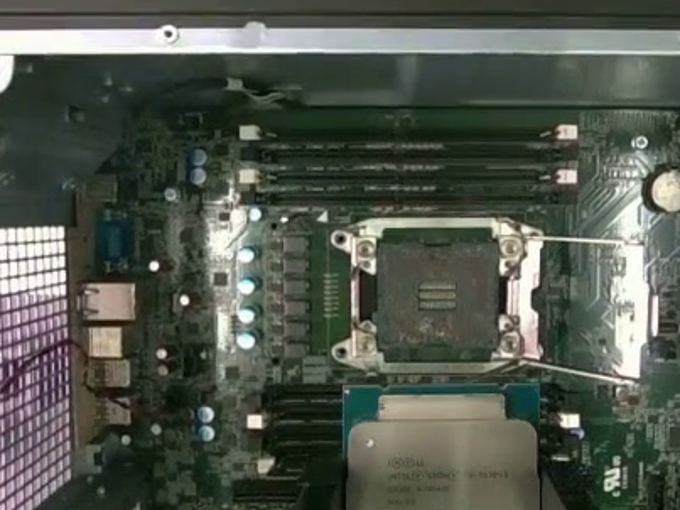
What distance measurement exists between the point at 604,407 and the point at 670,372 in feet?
0.123

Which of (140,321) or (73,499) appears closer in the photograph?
(73,499)

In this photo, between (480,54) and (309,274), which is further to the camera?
(309,274)

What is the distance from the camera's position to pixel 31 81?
214 mm

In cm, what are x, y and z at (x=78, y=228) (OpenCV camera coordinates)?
(-11.7, -1.2, 31.1)

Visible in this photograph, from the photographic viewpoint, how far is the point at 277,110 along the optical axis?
1.069ft

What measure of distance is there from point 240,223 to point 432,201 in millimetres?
95

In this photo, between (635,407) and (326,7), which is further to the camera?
(635,407)

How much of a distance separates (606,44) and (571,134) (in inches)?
5.29

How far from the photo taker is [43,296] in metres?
0.285

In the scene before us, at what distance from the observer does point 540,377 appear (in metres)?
0.324

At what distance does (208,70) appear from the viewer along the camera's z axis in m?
0.261

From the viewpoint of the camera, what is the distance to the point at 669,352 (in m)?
0.315

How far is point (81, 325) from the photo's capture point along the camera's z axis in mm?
314

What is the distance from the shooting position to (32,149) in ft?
0.756

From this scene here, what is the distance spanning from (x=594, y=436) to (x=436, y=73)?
0.200 metres

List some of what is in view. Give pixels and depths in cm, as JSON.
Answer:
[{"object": "open cpu socket", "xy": [437, 298], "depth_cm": 32.5}]

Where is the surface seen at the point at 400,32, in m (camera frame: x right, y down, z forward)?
(0.016, -0.059, 0.174)
